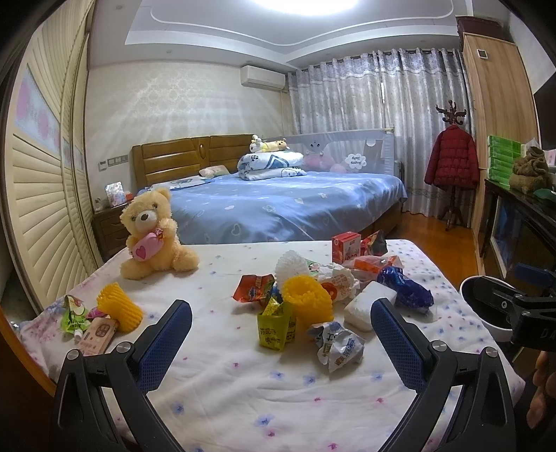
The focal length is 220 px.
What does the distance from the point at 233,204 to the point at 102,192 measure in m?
1.902

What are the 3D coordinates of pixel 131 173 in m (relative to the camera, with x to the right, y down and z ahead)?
(-1.569, -0.590, 1.892)

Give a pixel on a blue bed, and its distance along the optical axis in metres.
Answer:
[279, 209], 0.749 metres

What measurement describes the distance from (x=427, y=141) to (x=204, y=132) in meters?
2.705

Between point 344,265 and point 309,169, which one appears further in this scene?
point 309,169

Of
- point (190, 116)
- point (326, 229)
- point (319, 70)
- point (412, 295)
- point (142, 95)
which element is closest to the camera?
point (412, 295)

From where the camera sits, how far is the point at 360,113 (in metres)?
2.478

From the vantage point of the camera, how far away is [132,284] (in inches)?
15.93

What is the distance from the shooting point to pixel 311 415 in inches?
5.95

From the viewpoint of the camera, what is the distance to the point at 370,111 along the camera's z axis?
235.9cm

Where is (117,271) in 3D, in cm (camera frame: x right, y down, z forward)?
(-43.4, 11.5, 46.0)

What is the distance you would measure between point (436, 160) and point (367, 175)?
92.0 cm

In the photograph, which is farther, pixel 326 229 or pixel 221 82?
pixel 221 82

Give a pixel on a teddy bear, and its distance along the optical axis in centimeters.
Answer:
(152, 237), 41.3 centimeters

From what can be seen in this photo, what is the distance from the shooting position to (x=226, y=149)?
2.664 meters

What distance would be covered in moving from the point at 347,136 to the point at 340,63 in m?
1.450

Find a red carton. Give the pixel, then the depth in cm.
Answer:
[345, 247], 36.3 cm

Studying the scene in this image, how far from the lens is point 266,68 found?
272.7cm

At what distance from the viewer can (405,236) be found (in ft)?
5.637

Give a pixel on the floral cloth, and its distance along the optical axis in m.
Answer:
(243, 392), 0.185 m

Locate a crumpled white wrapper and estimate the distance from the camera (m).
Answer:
(337, 344), 0.212 m

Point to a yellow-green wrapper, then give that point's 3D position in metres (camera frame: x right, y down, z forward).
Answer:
(275, 323), at (-0.003, 0.119, 0.247)

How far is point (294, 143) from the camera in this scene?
2.553 m
